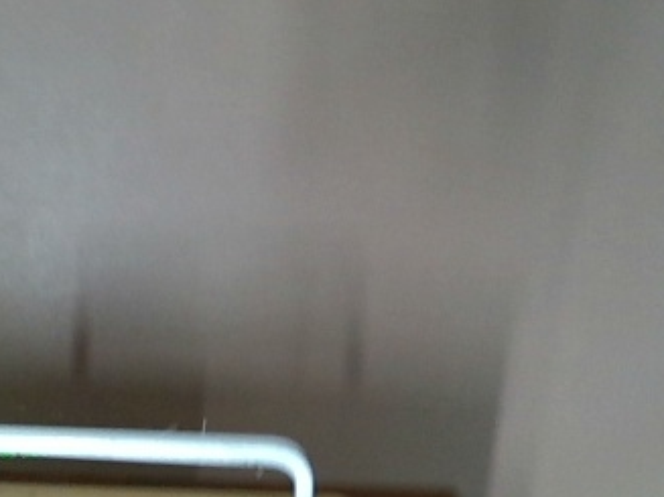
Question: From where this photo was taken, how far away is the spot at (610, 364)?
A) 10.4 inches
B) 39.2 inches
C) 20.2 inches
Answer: C)

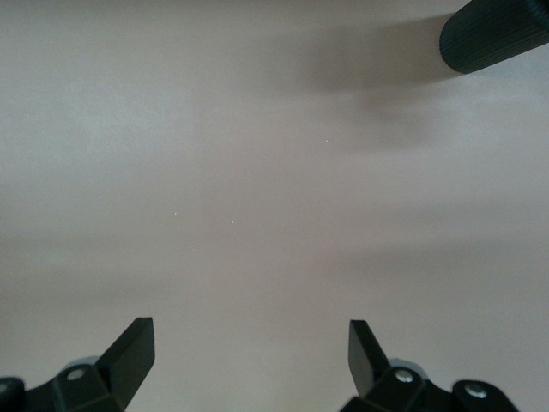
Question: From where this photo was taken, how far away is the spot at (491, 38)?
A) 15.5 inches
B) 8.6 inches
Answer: A)

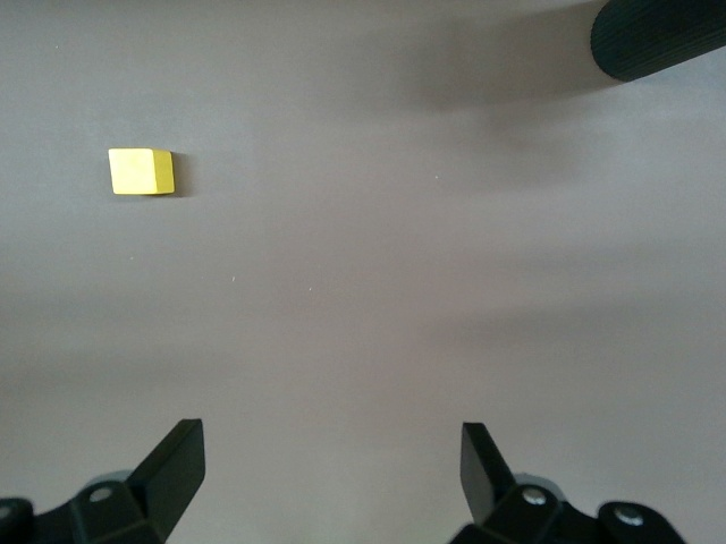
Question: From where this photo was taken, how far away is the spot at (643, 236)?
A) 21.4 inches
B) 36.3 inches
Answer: A)

